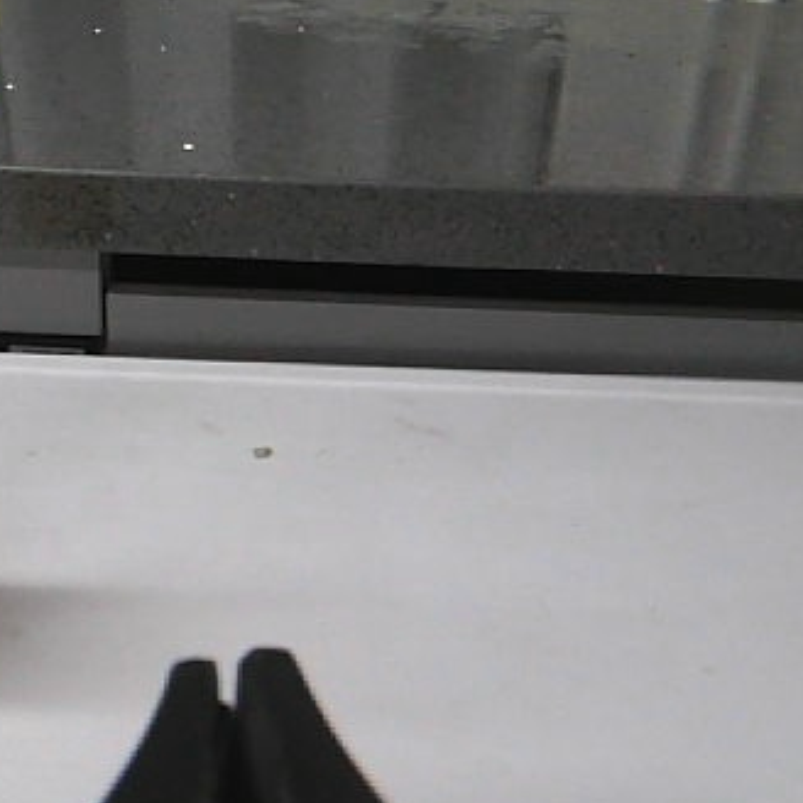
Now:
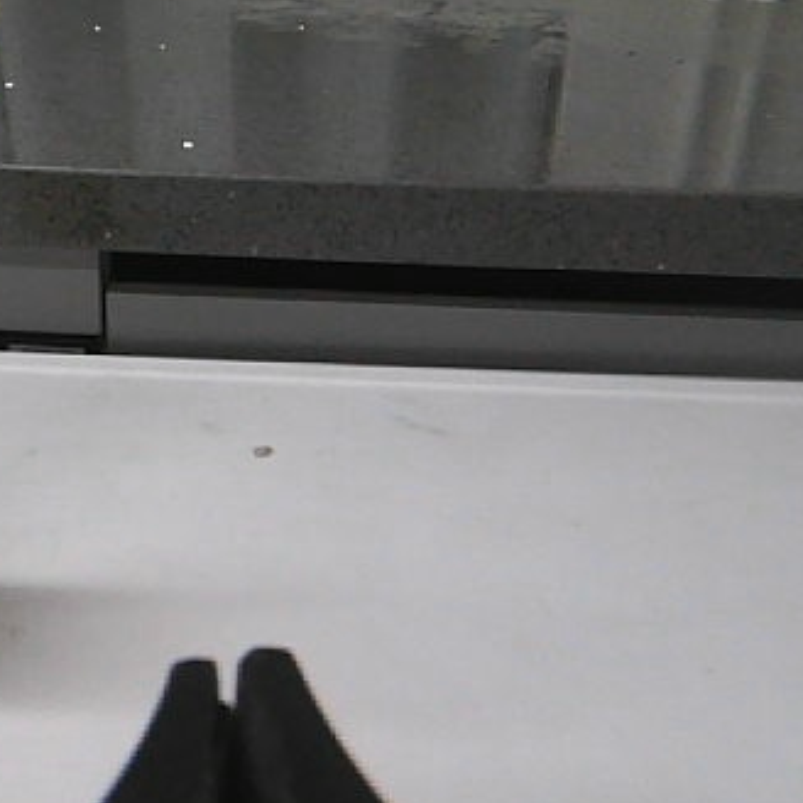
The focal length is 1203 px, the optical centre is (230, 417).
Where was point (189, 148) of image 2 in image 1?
[190, 149]
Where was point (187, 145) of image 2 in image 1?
[187, 147]
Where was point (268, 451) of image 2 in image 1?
[268, 452]
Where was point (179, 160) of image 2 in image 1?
[180, 161]
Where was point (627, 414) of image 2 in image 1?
[627, 415]
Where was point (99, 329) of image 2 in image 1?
[99, 330]
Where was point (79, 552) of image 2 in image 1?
[79, 552]
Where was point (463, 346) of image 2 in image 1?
[463, 347]
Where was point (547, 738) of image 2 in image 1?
[546, 737]
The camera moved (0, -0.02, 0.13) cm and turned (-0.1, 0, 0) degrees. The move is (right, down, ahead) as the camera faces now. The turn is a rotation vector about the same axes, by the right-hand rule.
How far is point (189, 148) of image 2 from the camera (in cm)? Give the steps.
In image 1: (190, 149)
Lens distortion: small
Corrected for the turn = (190, 149) rotated by (0.1, 0, 0) degrees = (190, 147)
Parallax in x = 190 − 189 = 1 px, too small to triangulate
Depth by eye ≈ 59.3 cm
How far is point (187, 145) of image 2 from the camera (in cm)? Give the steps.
In image 1: (187, 147)
Lens distortion: small
Corrected for the turn = (187, 147) rotated by (0.1, 0, 0) degrees = (187, 145)
Parallax in x = 187 − 187 = 0 px, too small to triangulate
Depth by eye ≈ 59.7 cm
